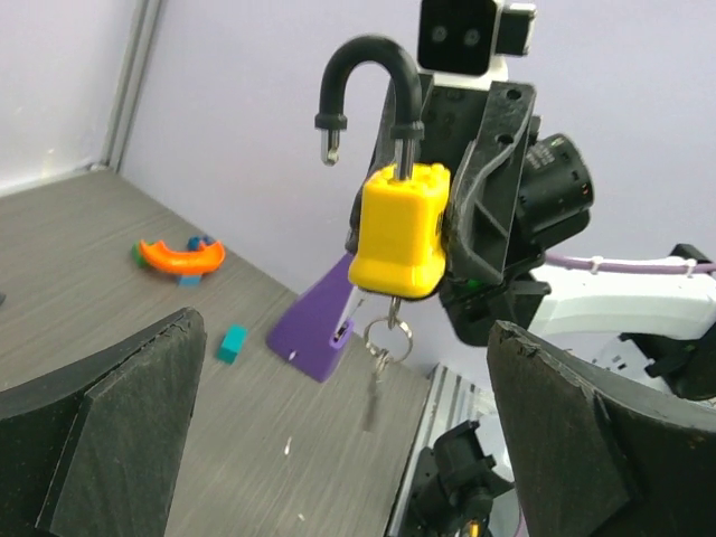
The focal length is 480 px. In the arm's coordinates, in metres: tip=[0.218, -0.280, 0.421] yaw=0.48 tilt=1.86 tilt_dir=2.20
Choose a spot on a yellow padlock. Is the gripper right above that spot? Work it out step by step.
Yellow padlock: at (398, 265)
Going straight down, the gripper lands: below the picture
Error right in the picture ≈ 0.008 m
Error up in the picture ≈ 0.013 m
Picture right, in the arm's axes = (cos(yaw), sin(yaw)) = (cos(0.48), sin(0.48)) = (0.887, 0.462)
Picture up, in the arm's axes = (-sin(yaw), cos(yaw)) = (-0.462, 0.887)
Move = error right × picture right + error up × picture up = 0.008 × (0.887, 0.462) + 0.013 × (-0.462, 0.887) = (0.001, 0.015) m
Target = tip + move = (0.218, -0.280) + (0.001, 0.015) = (0.219, -0.265) m
Length of the move = √(0.001² + 0.015²) = 0.015 m
Lined up (within 0.02 m)? 0.015 < 0.02, so yes
